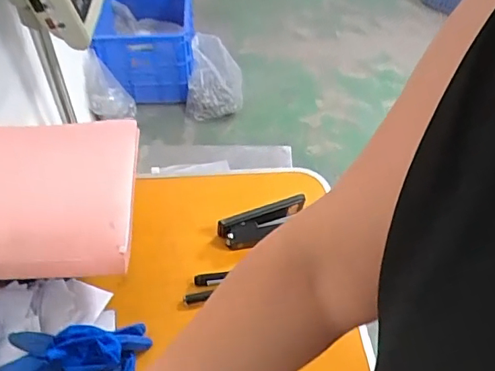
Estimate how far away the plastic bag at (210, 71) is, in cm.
175.8
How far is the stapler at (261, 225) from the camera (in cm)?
67.2
